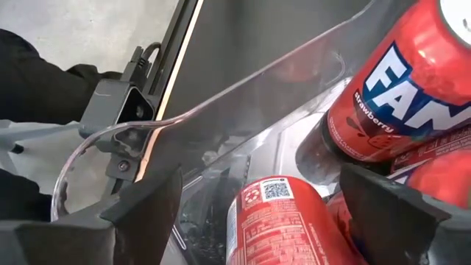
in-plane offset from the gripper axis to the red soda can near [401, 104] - 7 cm right, 3 cm up.
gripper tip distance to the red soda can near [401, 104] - 8 cm.
